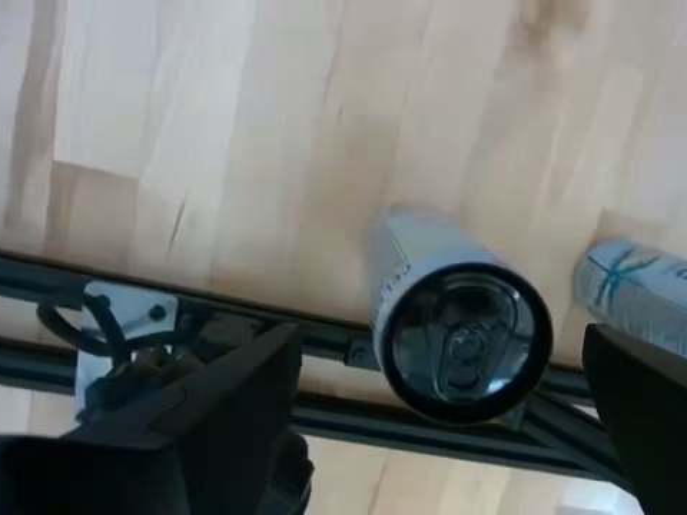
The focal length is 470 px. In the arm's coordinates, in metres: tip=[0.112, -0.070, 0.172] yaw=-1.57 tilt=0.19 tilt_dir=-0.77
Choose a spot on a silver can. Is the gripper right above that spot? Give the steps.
Silver can: pixel (463, 336)
Spot straight below the gripper: (413, 300)
Error right in the image ≈ 0.016 m
Error up in the image ≈ -0.013 m
Image right, in the arm's axes = (cos(yaw), sin(yaw)) = (cos(-1.57), sin(-1.57)) = (0.001, -1.000)
Image up, in the arm's axes = (-sin(yaw), cos(yaw)) = (1.000, 0.001)
Move = error right × image right + error up × image up = 0.016 × (0.001, -1.000) + (-0.013) × (1.000, 0.001) = (-0.013, -0.016) m
Goal = tip + move = (0.112, -0.070) + (-0.013, -0.016) = (0.099, -0.086) m
Length of the move = √((-0.013)² + (-0.016)²) = 0.021 m
Lined up (within 0.02 m)? 0.021 ≥ 0.02, so no
